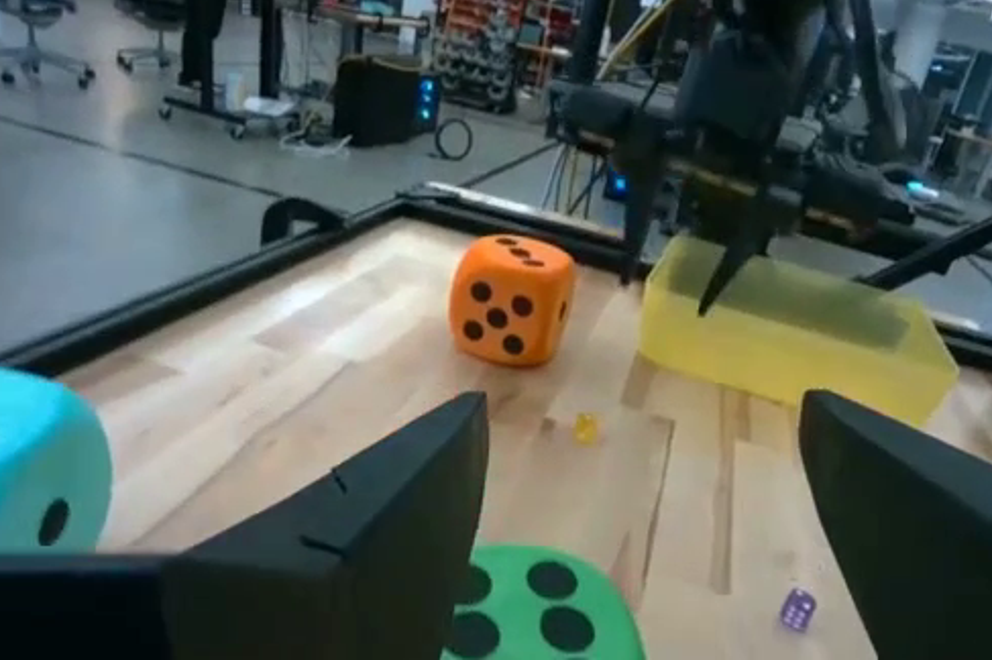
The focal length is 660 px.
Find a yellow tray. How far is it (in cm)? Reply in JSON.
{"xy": [799, 333], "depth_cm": 51.9}
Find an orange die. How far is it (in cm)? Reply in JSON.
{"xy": [514, 280], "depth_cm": 48.8}
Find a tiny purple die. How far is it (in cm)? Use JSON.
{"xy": [799, 606], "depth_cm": 32.5}
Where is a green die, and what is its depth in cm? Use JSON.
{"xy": [540, 610], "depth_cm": 20.7}
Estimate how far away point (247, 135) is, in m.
4.31
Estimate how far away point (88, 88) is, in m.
4.59
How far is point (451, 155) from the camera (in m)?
4.71
